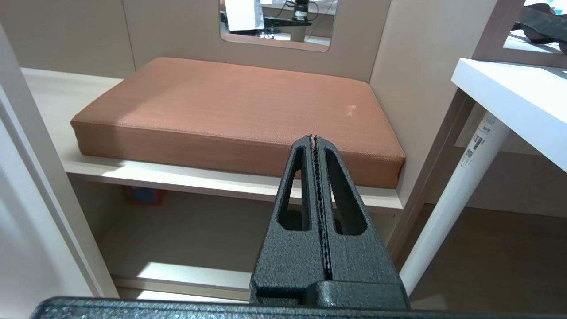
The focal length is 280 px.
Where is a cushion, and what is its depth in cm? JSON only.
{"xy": [239, 111], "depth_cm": 62.2}
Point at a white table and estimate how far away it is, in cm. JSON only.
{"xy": [509, 93], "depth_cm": 29.9}
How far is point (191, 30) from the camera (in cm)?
83.4
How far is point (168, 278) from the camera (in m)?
0.75
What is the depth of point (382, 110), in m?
0.71
